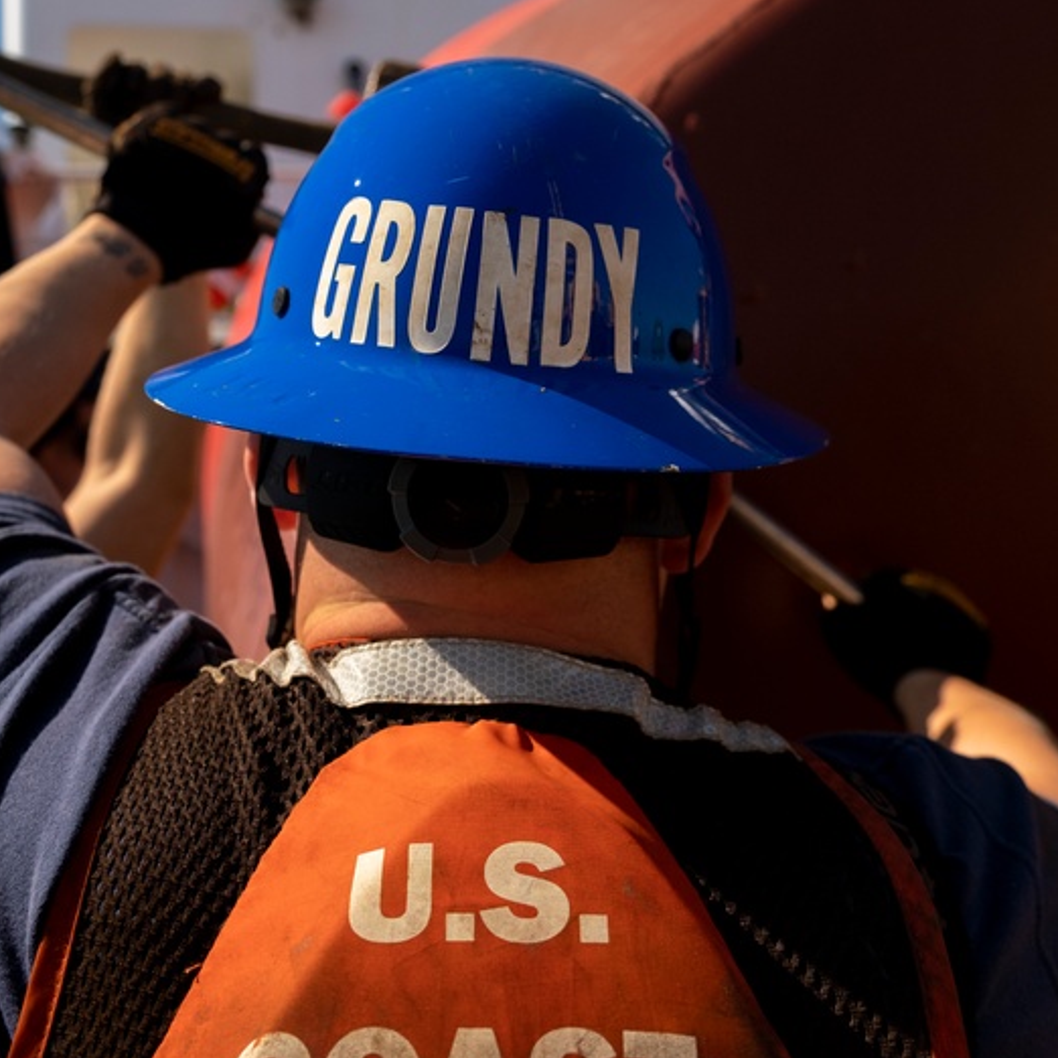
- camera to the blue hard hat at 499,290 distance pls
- 0.857 m, roughly.
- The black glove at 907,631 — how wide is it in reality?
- 0.097 m wide.
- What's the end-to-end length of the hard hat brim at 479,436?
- It's 0.293 m long.
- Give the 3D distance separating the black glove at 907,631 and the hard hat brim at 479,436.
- roughly 0.406 m
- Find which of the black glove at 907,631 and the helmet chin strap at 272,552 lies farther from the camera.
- Farther: the black glove
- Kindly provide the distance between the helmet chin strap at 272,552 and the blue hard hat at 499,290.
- approx 0.196 m
